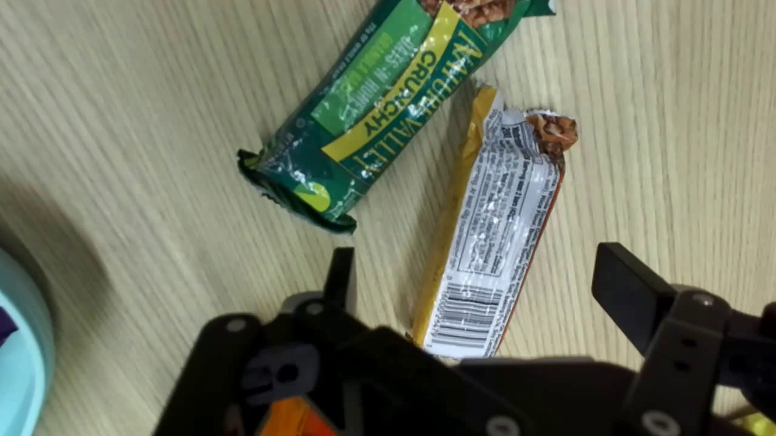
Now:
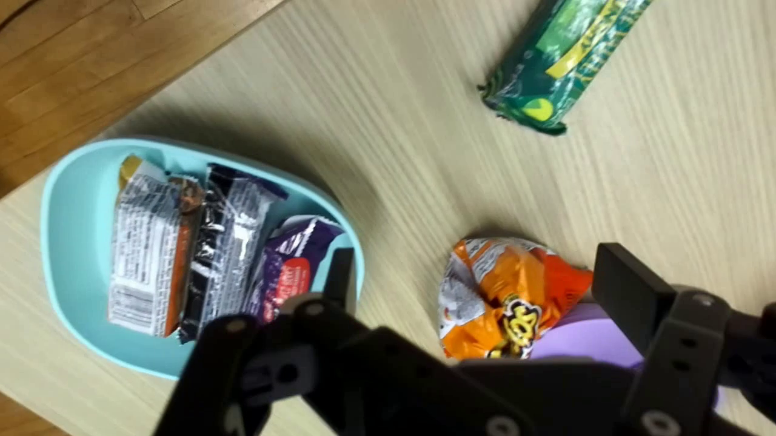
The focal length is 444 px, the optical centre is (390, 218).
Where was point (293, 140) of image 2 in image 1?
out of view
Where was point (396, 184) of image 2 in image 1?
[133, 262]
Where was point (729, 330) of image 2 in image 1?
on the gripper
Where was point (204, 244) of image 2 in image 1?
out of view
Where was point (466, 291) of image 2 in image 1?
hidden
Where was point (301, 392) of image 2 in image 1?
on the gripper
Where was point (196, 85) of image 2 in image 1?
out of view
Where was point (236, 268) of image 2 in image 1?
out of view
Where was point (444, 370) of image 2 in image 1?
on the gripper
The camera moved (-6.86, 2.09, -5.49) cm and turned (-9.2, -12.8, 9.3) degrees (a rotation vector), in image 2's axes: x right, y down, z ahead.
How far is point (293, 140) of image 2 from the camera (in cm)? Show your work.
Same point in image 1: out of view, so can't triangulate
Estimated depth ~ 25.8 cm
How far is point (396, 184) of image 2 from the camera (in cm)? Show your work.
Same point in image 1: (133, 262)
Lens distortion: small
With the camera's turn undone = (133, 262) rotated by (9.2, 12.8, -9.3) degrees = (257, 219)
Shift in x = 257 - 396 = -139 px
Pixels from centre = 257 - 390 = -133 px
Depth = (focal length * move right - pixels from centre * move ahead) / shift = (444 * (-6.86) - (-133) * (-5.49)) / (-139) = (-3045.84 - 730.17) / (-139) = -3776.01 / (-139) = 27.2 cm
